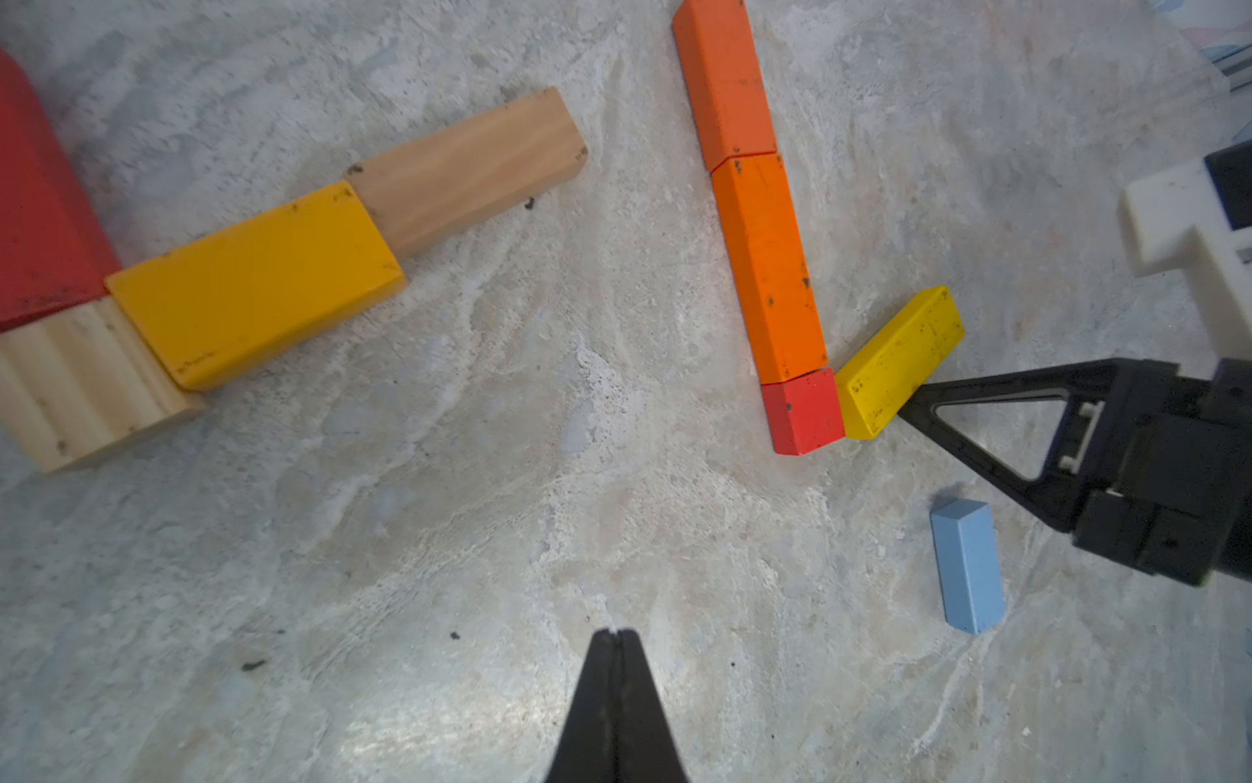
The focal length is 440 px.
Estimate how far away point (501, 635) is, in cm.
15.1
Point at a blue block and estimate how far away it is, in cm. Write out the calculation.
Pixel: (967, 566)
Endpoints: (937, 571), (998, 562)
Apparent size = sqrt((998 - 937)^2 + (571 - 562)^2) = 62 px
Physical size ≈ 3.2 cm
Distance = focal length * physical size / apparent size = 440 * 3.2 / 62 = 22.7 cm
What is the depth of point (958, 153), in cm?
26.0
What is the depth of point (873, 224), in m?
0.23
